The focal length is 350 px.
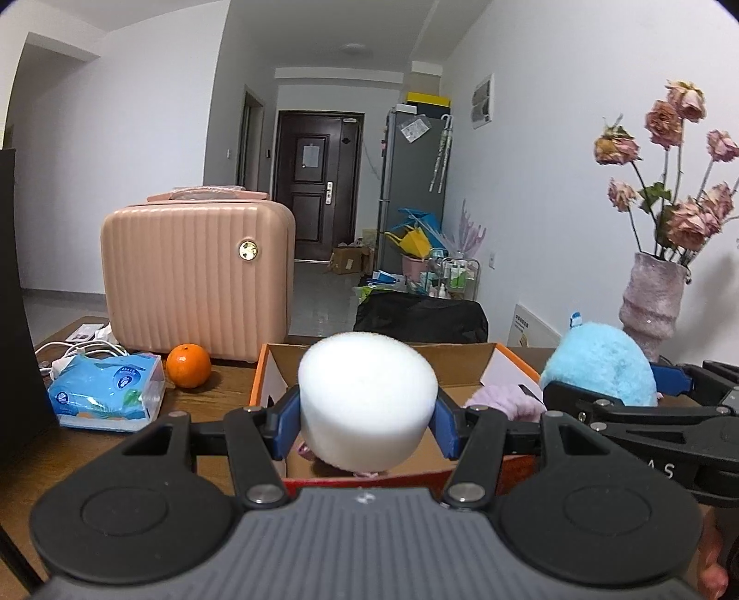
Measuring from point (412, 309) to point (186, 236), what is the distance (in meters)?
0.970

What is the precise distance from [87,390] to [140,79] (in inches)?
121.59

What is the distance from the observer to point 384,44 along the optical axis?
112.29 inches

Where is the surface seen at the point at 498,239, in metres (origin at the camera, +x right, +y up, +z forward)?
(0.722, 0.381, 1.784)

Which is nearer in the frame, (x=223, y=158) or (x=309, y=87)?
(x=223, y=158)

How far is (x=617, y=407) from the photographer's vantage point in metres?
0.117

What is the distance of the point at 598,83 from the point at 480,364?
1143 mm

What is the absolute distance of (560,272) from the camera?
3.901ft

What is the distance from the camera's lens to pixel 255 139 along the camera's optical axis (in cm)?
352.6

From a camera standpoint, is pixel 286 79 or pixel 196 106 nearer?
pixel 196 106

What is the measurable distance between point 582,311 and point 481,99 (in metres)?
1.664

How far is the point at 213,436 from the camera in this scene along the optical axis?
9.3cm

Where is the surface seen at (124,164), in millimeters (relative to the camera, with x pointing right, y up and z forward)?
(-2060, 1225, 2193)

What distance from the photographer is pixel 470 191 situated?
88.53 inches

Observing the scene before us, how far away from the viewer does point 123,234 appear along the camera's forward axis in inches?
15.85

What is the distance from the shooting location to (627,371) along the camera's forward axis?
0.514 feet

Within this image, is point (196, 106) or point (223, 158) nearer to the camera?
point (196, 106)

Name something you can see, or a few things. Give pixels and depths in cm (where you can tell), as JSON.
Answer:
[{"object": "blue tissue pack", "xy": [108, 390], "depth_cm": 29.6}, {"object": "pink suitcase", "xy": [199, 276], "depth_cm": 43.6}, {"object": "white foam cylinder", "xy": [366, 396], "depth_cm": 12.0}, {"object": "open orange cardboard box", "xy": [467, 353], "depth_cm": 47.3}, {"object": "black panel", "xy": [14, 300]}, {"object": "blue plush", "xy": [600, 364], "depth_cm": 15.8}]
